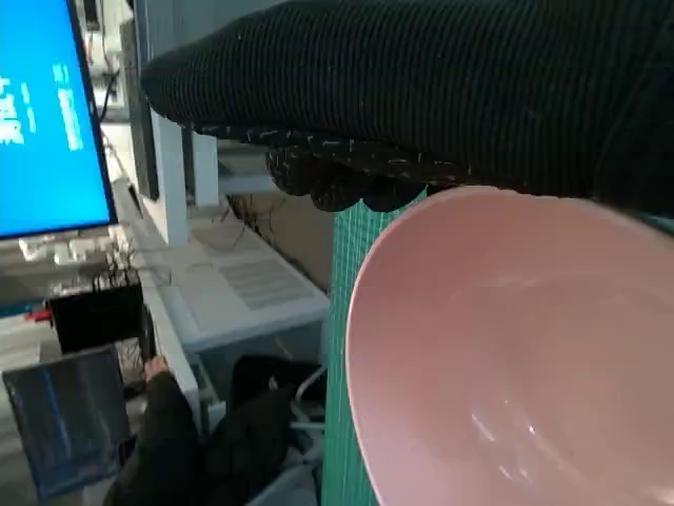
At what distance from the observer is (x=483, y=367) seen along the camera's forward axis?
0.159 metres

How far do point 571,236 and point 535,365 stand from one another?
2.10 inches

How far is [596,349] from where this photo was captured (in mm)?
129

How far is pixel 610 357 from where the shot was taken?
12.5 cm

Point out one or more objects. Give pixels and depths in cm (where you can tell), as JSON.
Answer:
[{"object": "seated person", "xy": [180, 444]}, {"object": "glove", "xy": [421, 85]}, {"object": "monitor", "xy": [47, 117]}, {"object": "bowl", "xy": [527, 349], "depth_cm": 14.9}]

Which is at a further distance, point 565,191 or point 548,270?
point 548,270

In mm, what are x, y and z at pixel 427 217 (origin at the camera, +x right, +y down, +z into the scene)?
(28, -10, 131)

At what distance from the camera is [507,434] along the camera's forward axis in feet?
0.502

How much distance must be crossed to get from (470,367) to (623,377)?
0.051 meters

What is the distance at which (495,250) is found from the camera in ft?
0.447

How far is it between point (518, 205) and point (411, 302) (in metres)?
0.059

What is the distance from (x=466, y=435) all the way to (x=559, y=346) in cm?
5.0

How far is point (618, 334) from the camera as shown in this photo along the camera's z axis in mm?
121

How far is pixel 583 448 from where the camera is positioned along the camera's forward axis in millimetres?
132

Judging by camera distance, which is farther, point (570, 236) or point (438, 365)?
point (438, 365)

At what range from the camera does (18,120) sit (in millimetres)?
835

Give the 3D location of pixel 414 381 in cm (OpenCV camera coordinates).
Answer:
(3.1, 5.1, 16.5)
